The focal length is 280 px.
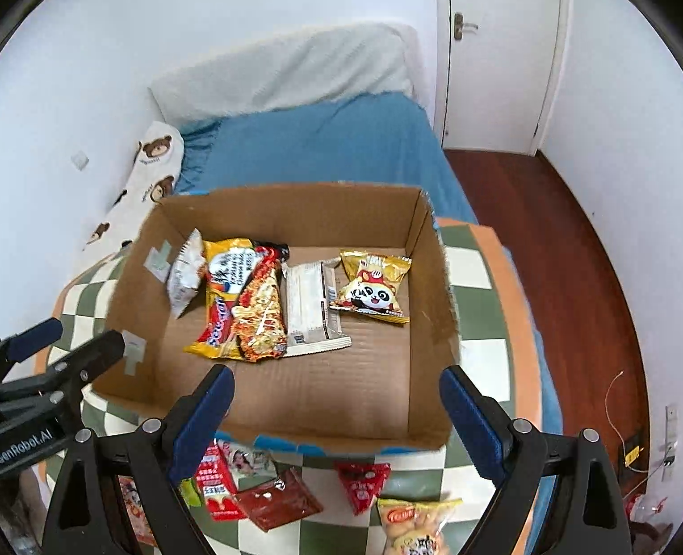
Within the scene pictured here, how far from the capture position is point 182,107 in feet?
4.092

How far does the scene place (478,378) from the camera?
0.265m

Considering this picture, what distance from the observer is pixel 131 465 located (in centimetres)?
4.3

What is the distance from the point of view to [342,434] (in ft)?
0.825

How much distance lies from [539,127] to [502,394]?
2122 mm

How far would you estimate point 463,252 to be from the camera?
14.71 inches

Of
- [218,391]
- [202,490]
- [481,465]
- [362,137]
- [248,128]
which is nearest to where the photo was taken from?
[481,465]

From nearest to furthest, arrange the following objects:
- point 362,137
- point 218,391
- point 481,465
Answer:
point 481,465 → point 218,391 → point 362,137

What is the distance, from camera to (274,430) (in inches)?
10.01

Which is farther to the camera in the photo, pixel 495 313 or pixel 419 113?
pixel 419 113

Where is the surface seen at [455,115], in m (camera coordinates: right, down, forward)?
(0.746, -1.067, 1.469)

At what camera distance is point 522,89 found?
3.929ft

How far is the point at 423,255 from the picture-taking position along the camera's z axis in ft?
0.923

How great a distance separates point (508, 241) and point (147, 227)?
1498 mm

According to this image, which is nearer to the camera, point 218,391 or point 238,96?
point 218,391

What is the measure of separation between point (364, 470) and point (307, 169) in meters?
0.983

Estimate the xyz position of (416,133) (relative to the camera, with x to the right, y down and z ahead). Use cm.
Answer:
(31.9, -61.9, 103.3)

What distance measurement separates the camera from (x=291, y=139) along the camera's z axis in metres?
1.126

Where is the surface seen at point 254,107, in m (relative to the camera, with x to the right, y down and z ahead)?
(-0.499, -1.002, 1.330)

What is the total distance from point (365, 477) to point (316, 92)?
1638 millimetres

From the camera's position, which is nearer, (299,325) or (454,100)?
(299,325)

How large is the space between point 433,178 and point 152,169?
125.5 centimetres

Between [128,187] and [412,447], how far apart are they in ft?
4.827
